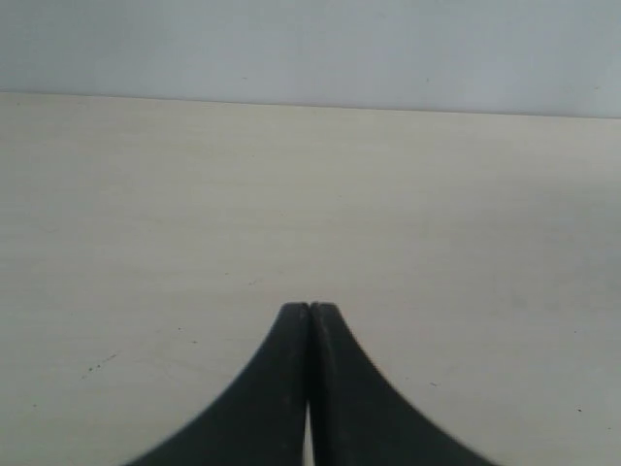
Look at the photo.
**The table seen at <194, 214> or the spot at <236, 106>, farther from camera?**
spot at <236, 106>

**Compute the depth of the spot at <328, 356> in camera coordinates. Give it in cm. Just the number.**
9.0

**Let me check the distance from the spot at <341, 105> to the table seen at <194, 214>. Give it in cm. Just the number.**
30.8

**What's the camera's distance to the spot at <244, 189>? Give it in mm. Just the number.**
482

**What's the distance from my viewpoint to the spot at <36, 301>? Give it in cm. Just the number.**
34.9

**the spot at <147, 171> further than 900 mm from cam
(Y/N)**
N

